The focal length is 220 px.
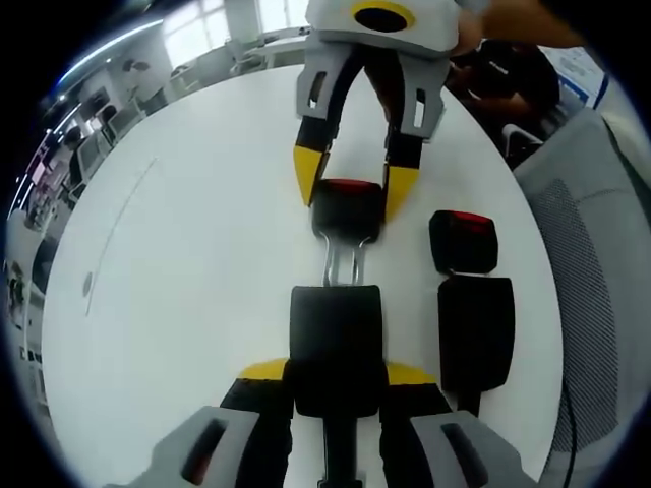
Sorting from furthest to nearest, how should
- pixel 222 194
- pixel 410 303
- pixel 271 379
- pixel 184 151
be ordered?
pixel 184 151 > pixel 222 194 > pixel 410 303 > pixel 271 379

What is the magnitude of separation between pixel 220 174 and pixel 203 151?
7.6 cm

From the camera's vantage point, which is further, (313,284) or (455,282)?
(313,284)

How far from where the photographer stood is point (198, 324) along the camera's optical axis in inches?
5.19

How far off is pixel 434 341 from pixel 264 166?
219 mm

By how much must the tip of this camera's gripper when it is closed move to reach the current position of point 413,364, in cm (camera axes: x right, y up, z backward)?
(4.8, -1.0, -0.6)

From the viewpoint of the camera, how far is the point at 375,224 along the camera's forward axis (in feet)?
0.482

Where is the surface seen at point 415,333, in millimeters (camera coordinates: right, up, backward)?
(54, -50, -130)

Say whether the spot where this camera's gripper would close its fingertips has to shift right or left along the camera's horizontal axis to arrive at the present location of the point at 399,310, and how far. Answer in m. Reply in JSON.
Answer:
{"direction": "right", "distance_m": 0.040}

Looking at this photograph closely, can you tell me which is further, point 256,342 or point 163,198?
point 163,198

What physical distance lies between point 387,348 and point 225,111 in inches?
16.72

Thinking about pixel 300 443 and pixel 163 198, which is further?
pixel 163 198

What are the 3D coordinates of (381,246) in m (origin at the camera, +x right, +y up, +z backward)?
(0.035, 0.009, -0.158)

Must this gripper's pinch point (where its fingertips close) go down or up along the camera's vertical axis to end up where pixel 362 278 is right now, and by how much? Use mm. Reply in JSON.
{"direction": "up", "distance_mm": 46}

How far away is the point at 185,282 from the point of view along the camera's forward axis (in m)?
0.147

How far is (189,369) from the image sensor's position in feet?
0.379

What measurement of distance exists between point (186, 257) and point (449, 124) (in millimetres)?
374

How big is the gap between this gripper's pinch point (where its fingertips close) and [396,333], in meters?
0.041

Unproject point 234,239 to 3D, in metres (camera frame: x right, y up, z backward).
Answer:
(-0.082, 0.016, -0.163)

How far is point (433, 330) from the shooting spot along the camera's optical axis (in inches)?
5.15

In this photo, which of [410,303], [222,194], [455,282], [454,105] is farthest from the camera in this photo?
[454,105]

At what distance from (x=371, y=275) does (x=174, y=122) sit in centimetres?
52.0

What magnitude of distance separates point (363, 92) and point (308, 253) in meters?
0.319

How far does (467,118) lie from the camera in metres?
0.264

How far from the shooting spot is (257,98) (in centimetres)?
29.4

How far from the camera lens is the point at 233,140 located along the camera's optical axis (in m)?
0.229

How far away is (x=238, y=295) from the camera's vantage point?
14.3cm
